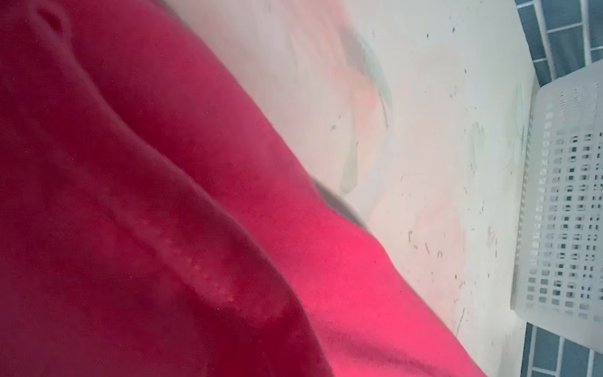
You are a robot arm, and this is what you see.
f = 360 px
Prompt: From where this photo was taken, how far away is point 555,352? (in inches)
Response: About 23.5 inches from the camera.

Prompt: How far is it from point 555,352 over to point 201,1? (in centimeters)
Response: Straight line: 74.5 centimeters.

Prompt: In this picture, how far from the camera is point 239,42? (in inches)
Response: I'd say 5.0 inches.

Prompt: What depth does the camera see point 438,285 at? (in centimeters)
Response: Maybe 27.9 centimeters.

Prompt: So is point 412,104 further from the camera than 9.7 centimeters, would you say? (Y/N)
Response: Y.

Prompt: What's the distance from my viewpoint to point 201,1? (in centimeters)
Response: Somewhere near 11.5 centimeters.

